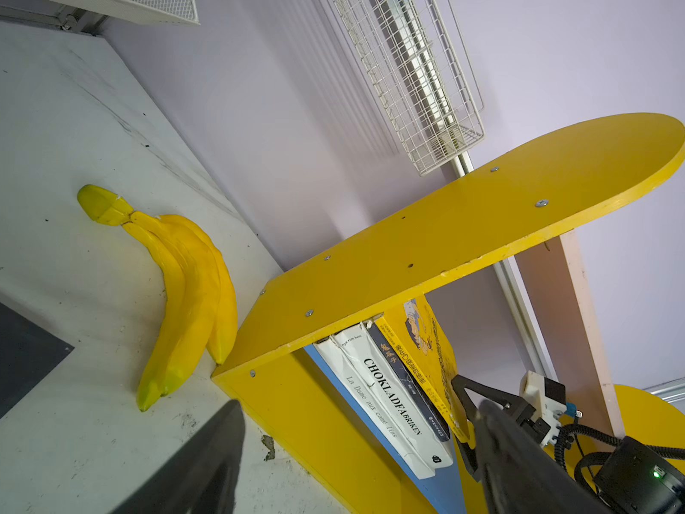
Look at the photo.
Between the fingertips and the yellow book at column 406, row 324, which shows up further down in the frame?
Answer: The fingertips are further down in the frame.
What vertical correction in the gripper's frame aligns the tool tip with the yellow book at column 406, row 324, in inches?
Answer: You'd move 5.2 inches down.
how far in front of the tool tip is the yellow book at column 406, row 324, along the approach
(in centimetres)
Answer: Around 20.3 centimetres to go.
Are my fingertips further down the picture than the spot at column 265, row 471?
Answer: No.
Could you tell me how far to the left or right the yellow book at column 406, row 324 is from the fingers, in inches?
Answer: 1.9 inches to the right or so.
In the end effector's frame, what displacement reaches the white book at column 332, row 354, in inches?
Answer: It's 1.4 inches to the left, 5.7 inches down and 6.7 inches forward.
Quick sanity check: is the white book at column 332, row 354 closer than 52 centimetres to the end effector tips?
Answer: Yes.
